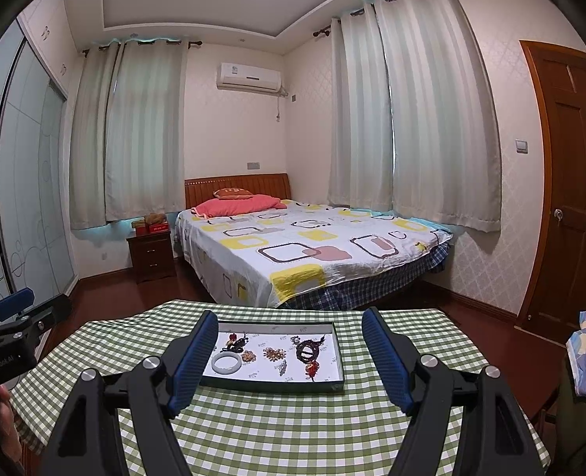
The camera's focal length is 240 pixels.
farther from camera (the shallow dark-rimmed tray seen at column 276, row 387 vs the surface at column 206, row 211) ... the surface at column 206, row 211
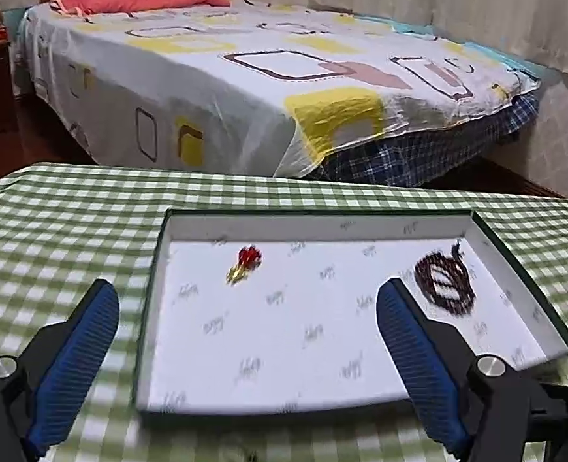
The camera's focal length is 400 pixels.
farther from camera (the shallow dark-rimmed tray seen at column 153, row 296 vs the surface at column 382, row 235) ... the surface at column 382, row 235
